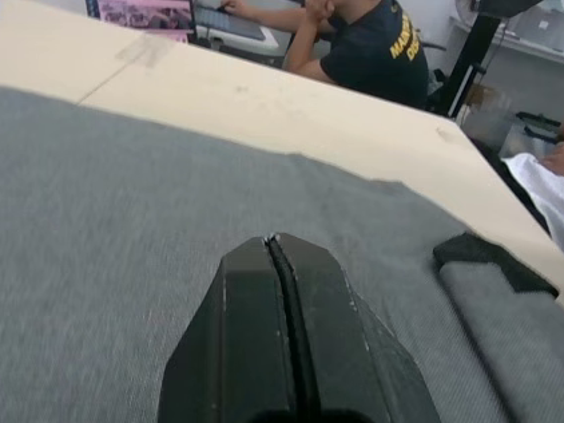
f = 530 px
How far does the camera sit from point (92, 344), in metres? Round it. 0.15 metres
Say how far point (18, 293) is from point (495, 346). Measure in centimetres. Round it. 17 centimetres
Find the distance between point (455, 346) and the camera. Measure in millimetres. 209 millimetres
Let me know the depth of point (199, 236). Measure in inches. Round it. 9 inches
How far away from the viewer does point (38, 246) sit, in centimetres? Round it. 18 centimetres
